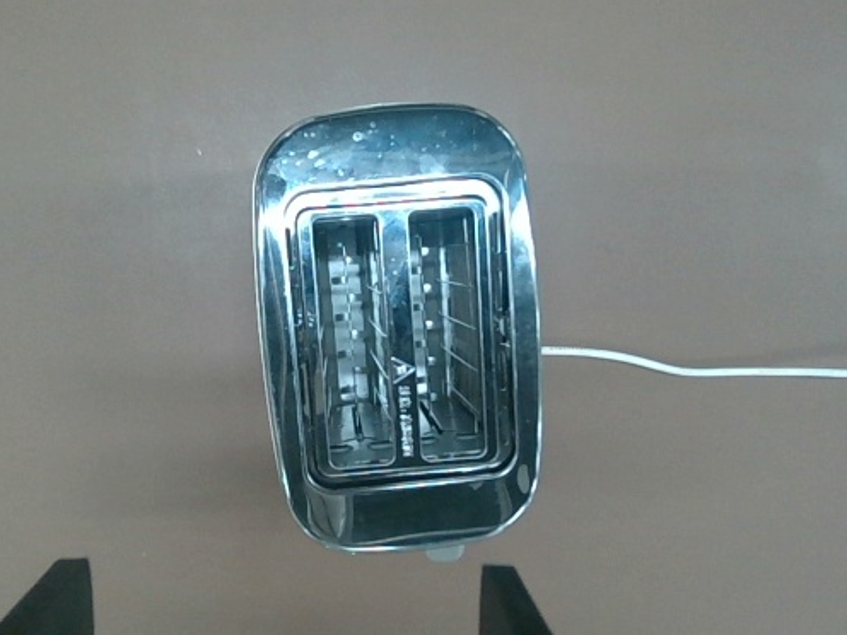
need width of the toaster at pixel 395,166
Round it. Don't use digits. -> fifteen centimetres
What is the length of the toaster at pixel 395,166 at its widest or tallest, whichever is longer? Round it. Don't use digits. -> twenty-five centimetres
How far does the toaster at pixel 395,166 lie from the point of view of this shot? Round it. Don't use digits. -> thirty-five centimetres
